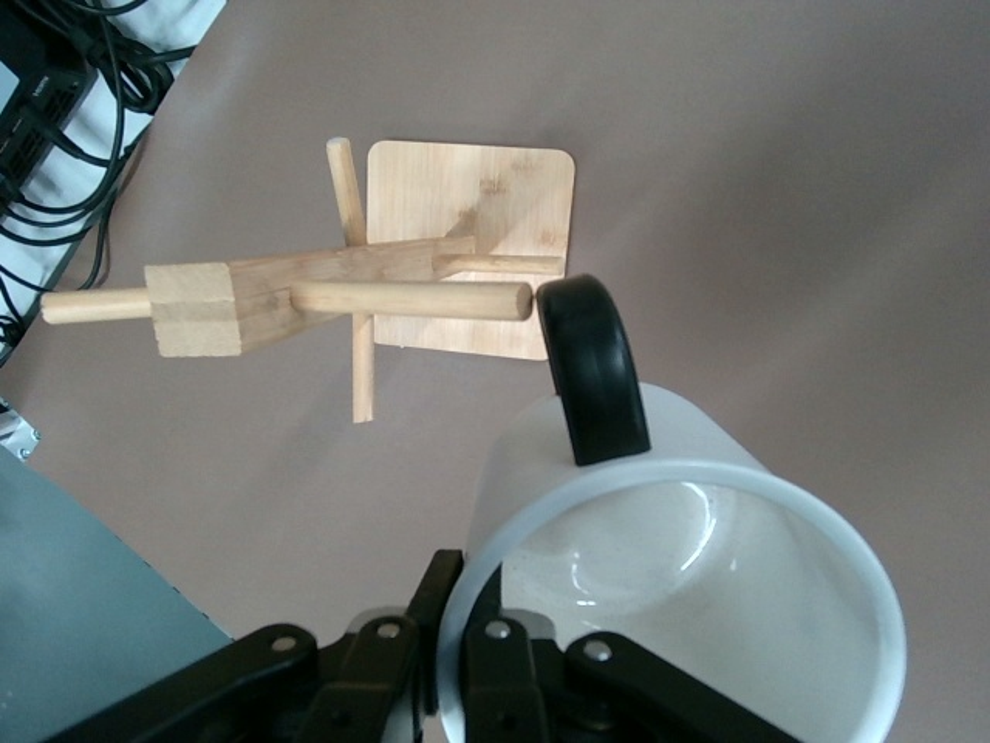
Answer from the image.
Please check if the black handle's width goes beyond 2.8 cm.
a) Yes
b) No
b) No
